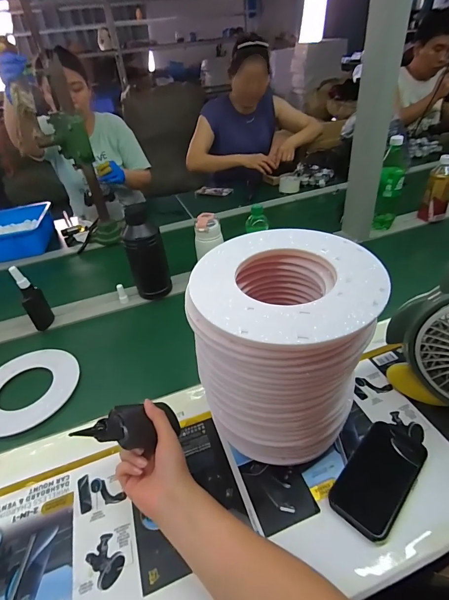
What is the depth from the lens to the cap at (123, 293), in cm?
80.3
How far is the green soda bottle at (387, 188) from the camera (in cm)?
93.8
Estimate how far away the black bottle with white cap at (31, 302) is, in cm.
72.9
